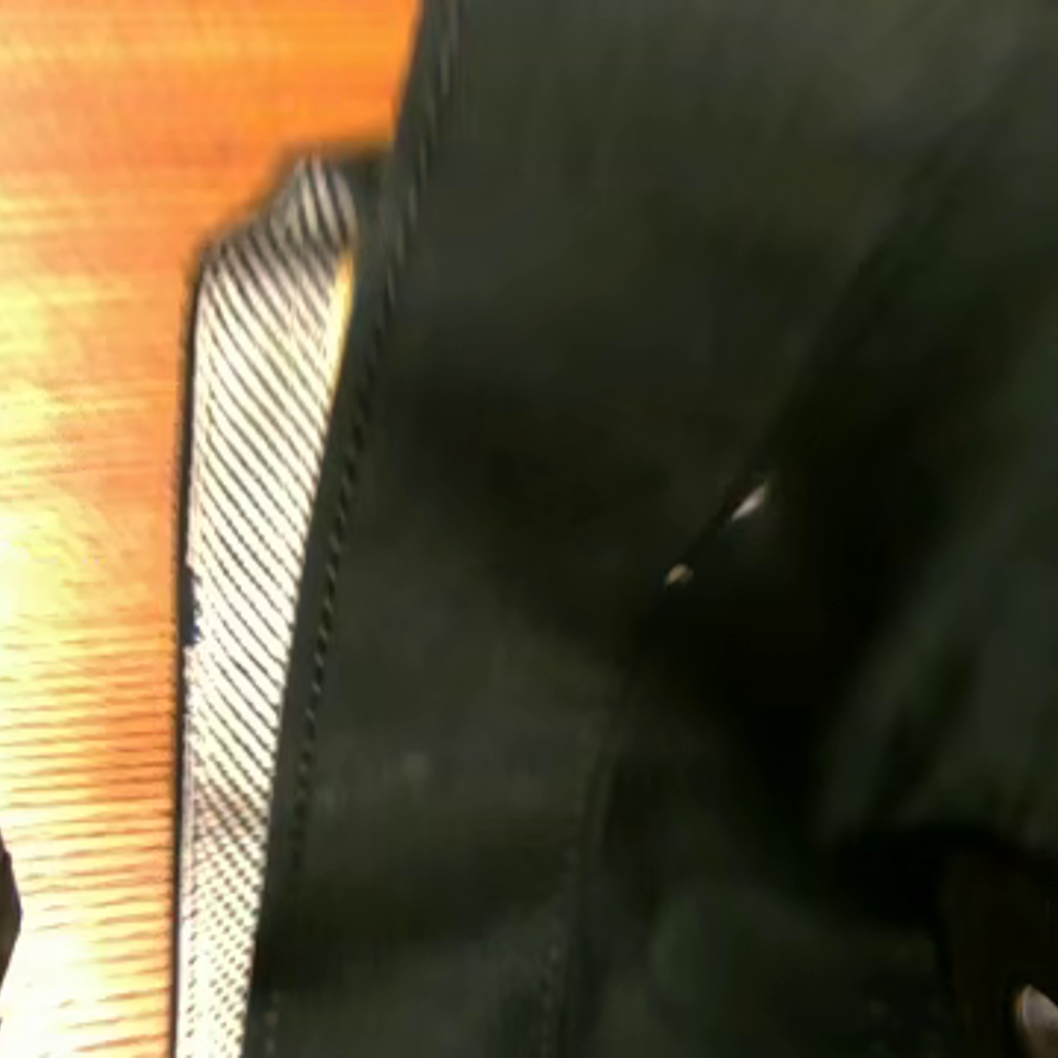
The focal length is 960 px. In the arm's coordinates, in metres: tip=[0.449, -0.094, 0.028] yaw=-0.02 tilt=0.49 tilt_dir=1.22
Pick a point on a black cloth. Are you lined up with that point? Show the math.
Black cloth: pixel (780, 548)
Where the gripper would land: (429, 773)
Error right in the picture ≈ 0.051 m
Error up in the picture ≈ 0.032 m
Picture right, in the arm's axes = (cos(yaw), sin(yaw)) = (cos(-0.02), sin(-0.02)) = (1.000, -0.020)
Picture up, in the arm's axes = (-sin(yaw), cos(yaw)) = (0.020, 1.000)
Move = error right × picture right + error up × picture up = 0.051 × (1.000, -0.020) + 0.032 × (0.020, 1.000) = (0.052, 0.031) m
Goal = tip + move = (0.449, -0.094) + (0.052, 0.031) = (0.501, -0.063) m
Length of the move = √(0.052² + 0.031²) = 0.061 m
Lined up (within 0.02 m)? 0.061 ≥ 0.02, so no
